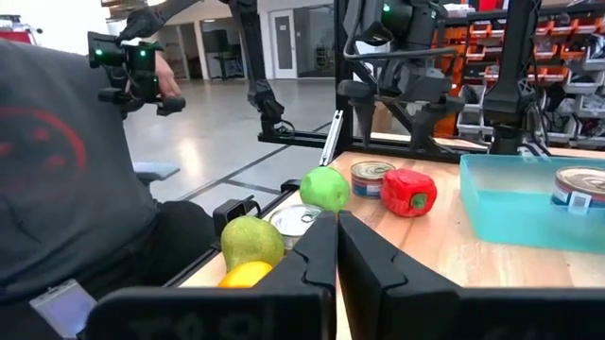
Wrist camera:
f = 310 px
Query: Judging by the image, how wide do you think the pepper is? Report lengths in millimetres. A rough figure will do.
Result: 87 mm.
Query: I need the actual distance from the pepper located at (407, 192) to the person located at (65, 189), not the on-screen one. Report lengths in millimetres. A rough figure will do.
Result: 560 mm.
